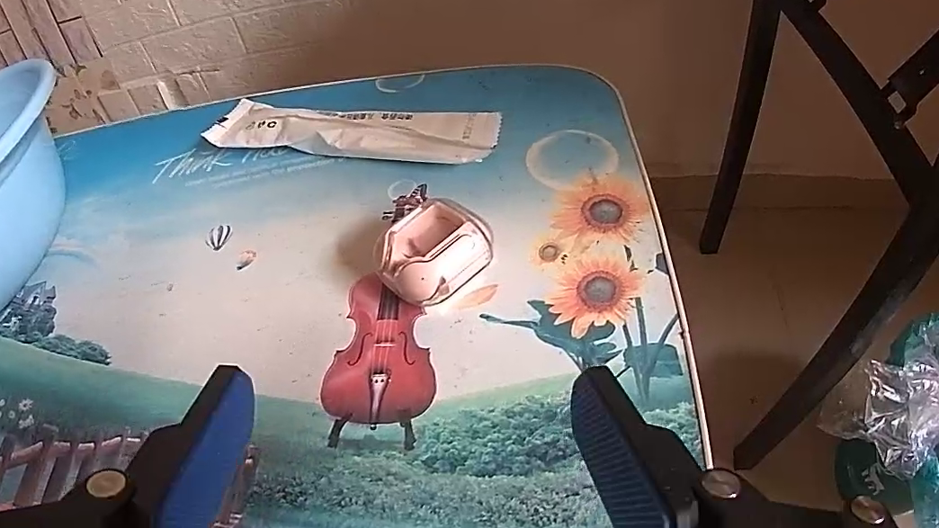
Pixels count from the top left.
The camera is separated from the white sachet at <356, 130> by 30.6cm.
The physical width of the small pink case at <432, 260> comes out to 4.6cm.
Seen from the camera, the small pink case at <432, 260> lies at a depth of 21.7cm.
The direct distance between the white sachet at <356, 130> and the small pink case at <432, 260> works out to 11.9cm.
